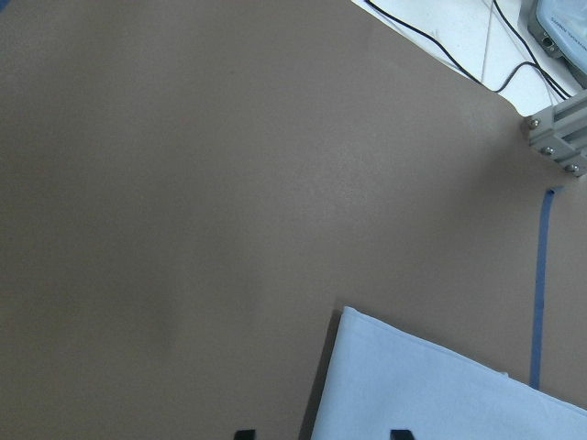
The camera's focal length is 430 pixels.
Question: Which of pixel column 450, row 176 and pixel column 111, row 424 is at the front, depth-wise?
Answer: pixel column 111, row 424

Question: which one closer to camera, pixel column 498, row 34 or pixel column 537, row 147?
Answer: pixel column 537, row 147

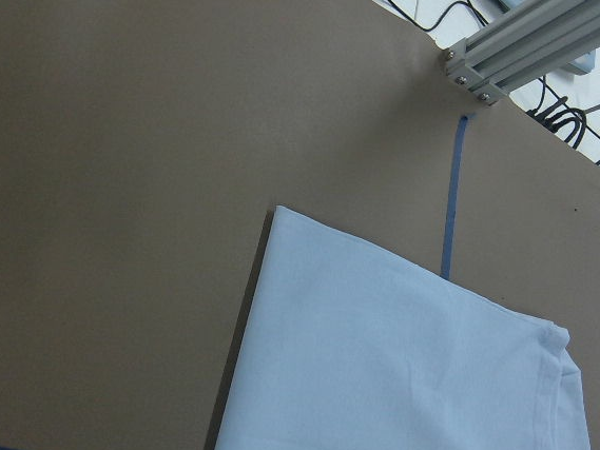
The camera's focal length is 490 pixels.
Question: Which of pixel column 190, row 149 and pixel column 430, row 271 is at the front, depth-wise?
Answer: pixel column 190, row 149

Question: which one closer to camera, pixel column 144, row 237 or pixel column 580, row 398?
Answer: pixel column 144, row 237

